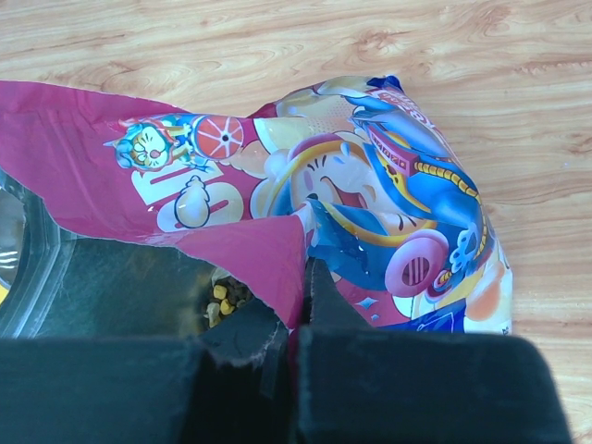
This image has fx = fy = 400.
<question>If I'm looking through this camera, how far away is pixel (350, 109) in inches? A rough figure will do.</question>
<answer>7</answer>
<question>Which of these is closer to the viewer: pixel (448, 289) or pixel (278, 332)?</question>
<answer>pixel (278, 332)</answer>
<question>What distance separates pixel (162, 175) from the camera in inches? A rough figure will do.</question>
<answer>6</answer>
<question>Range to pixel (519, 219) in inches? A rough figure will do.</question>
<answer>15</answer>
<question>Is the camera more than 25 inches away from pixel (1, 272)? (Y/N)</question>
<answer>N</answer>
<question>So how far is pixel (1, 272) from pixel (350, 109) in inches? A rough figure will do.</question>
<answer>18</answer>
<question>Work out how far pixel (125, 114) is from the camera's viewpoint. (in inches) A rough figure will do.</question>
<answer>6</answer>
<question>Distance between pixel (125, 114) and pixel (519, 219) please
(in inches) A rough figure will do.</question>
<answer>14</answer>
